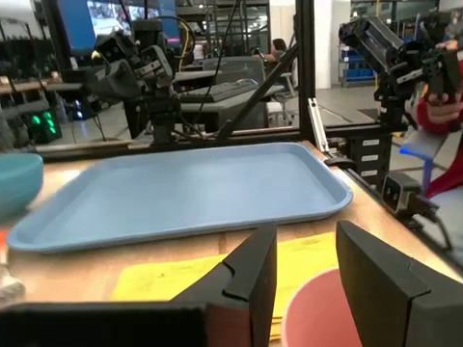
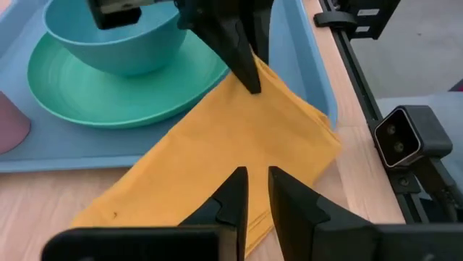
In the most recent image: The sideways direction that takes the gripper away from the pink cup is right.
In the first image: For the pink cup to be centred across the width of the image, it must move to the left.
